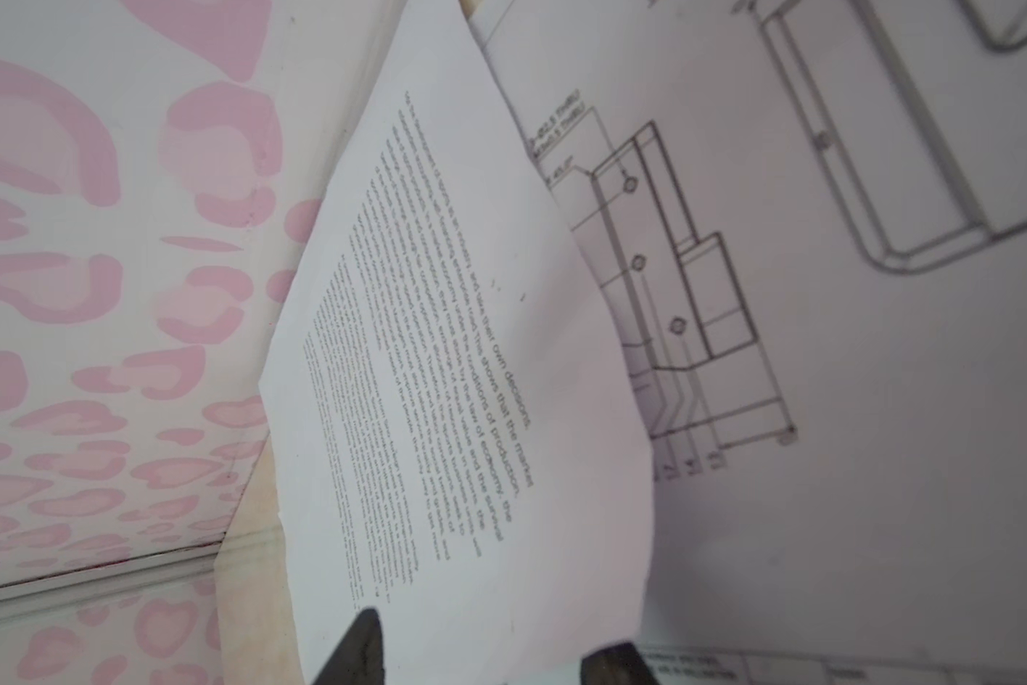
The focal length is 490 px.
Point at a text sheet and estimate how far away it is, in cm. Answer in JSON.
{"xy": [450, 372], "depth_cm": 16.2}
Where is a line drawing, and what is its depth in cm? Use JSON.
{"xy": [880, 298], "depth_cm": 7.1}
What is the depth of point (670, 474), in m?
0.098
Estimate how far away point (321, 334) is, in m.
0.258
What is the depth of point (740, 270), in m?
0.086
